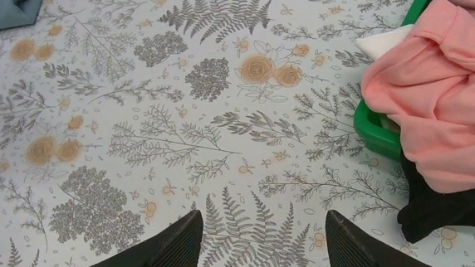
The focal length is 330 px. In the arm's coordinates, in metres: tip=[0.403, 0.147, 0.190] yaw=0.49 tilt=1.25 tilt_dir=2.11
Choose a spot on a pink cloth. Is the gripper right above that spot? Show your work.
Pink cloth: pixel (452, 84)
Spot straight below the gripper: (296, 262)
Gap right in the image ≈ 0.124 m
Gap up in the image ≈ 0.106 m
Image right, in the arm's axes = (cos(yaw), sin(yaw)) = (cos(0.49), sin(0.49)) = (0.882, 0.471)
Image up, in the arm's axes = (-sin(yaw), cos(yaw)) = (-0.471, 0.882)
Move = gap right · image right + gap up · image up = 0.124 · (0.882, 0.471) + 0.106 · (-0.471, 0.882) = (0.059, 0.152) m
Goal = tip + move = (0.403, 0.147) + (0.059, 0.152) = (0.462, 0.299) m
Distance to move = √(0.059² + 0.152²) = 0.163 m
Lined up (within 0.02 m)? 0.163 ≥ 0.02, so no
